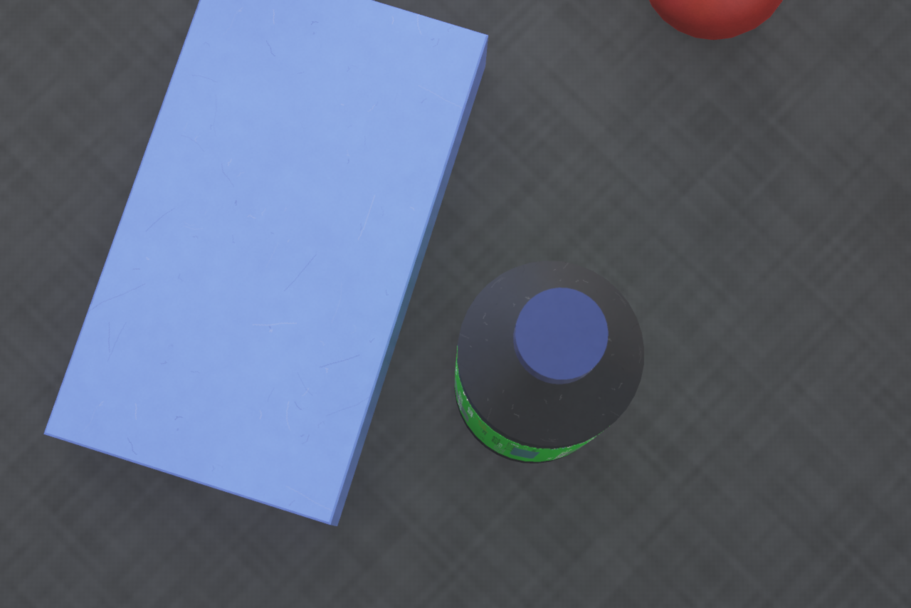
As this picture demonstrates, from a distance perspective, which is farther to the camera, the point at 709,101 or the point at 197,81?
the point at 709,101

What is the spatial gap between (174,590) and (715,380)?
244 mm

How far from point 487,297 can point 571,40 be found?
0.592ft

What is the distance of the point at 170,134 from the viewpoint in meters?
0.596

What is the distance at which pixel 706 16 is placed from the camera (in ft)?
1.985

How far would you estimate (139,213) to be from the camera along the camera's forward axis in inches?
23.26

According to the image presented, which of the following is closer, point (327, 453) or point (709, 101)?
point (327, 453)

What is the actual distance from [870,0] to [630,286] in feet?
0.558

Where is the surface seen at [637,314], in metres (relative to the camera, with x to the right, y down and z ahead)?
(0.078, 0.004, 0.628)

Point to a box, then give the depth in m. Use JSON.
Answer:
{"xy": [272, 247], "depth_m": 0.589}

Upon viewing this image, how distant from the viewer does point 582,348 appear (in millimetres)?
470

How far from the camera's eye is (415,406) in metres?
0.620

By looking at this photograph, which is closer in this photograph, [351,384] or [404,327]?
[351,384]

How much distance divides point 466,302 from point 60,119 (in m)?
0.195

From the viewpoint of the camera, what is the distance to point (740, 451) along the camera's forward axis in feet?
2.029

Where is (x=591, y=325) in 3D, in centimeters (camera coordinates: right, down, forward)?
(4.4, 0.7, 47.2)

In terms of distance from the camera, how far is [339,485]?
0.574 metres

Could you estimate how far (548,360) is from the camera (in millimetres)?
470
